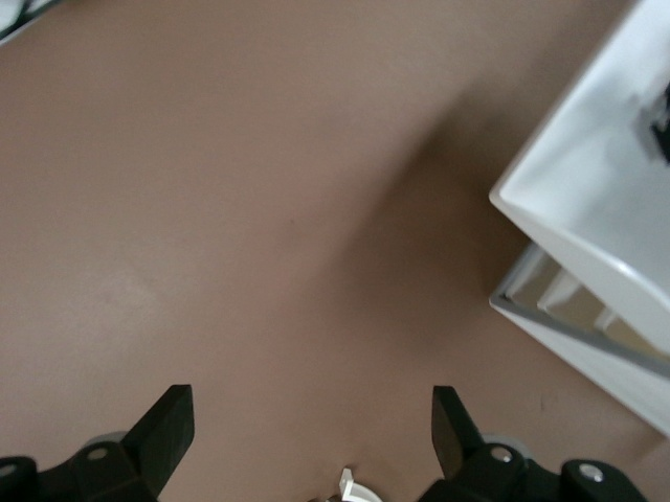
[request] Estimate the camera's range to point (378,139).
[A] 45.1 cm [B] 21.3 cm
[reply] A
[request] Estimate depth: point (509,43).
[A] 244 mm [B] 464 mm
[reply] B
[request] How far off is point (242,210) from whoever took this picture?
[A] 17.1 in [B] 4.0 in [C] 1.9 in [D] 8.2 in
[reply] A
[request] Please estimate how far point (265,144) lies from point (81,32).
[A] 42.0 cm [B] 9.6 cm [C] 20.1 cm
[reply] C
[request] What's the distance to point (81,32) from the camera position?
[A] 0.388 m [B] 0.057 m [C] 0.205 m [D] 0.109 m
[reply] A
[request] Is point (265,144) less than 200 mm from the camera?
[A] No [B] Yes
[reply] A
